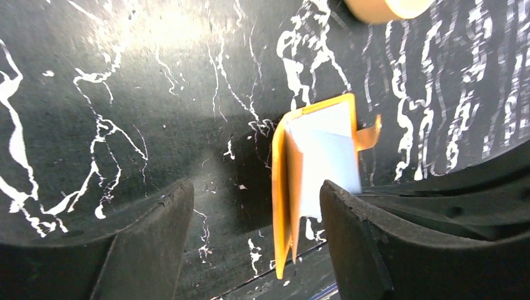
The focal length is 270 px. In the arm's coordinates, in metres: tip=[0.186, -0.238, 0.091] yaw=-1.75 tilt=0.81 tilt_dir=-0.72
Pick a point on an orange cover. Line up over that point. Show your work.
Orange cover: at (282, 188)
Where the gripper would land: (212, 157)
Gap right in the picture: about 0.036 m
Gap up in the picture: about -0.016 m
Picture right, in the arm's axes = (cos(yaw), sin(yaw)) = (cos(-1.75), sin(-1.75)) = (-0.178, -0.984)
Picture up, in the arm's axes = (-sin(yaw), cos(yaw)) = (0.984, -0.178)
Move = gap right * picture right + gap up * picture up = 0.036 * (-0.178, -0.984) + (-0.016) * (0.984, -0.178) = (-0.022, -0.033) m
Target = tip + move = (0.186, -0.238) + (-0.022, -0.033) = (0.164, -0.271) m
Distance to move = sqrt((-0.022)^2 + (-0.033)^2) = 0.040 m
Lined up before the move (within 0.02 m)? 0.040 >= 0.02, so no
